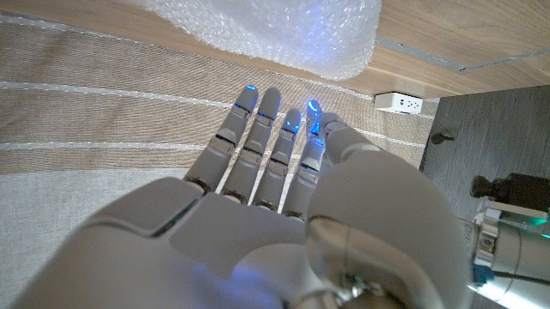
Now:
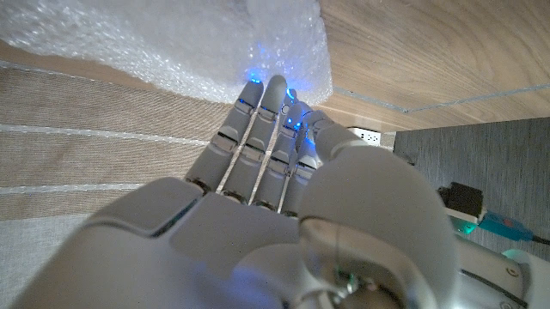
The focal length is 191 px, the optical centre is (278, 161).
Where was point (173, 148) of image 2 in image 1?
[209, 111]
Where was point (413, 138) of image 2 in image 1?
[459, 107]
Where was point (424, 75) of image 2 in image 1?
[500, 15]
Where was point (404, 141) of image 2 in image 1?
[447, 110]
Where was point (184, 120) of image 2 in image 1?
[219, 83]
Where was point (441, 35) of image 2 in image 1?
out of view
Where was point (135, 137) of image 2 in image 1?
[175, 100]
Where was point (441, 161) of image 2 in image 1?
[487, 136]
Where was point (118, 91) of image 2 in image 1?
[159, 53]
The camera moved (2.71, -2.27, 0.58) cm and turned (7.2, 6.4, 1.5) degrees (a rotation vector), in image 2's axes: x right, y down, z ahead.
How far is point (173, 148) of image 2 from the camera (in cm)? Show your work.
Match in image 1: (209, 111)
Lens distortion: small
Corrected for the turn = (209, 111) rotated by (-7.2, -6.4, -1.5) degrees = (185, 136)
Shift in x = 185 − 173 = 12 px
Pixels from centre = 185 − 278 = -93 px
Depth = (focal length × move right − pixels from centre × move ahead) ÷ shift = (191 × 2.71 − (-93) × 0.58) ÷ 12 = (517.61 − (-53.94)) ÷ 12 = 571.55 ÷ 12 = 47.6 cm
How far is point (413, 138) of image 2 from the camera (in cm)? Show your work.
Match in image 1: (459, 107)
Lens distortion: small
Corrected for the turn = (459, 107) rotated by (-7.2, -6.4, -1.5) degrees = (417, 132)
Shift in y = 132 − 138 = -6 px, too small to triangulate
Estimated depth ≈ 167.9 cm
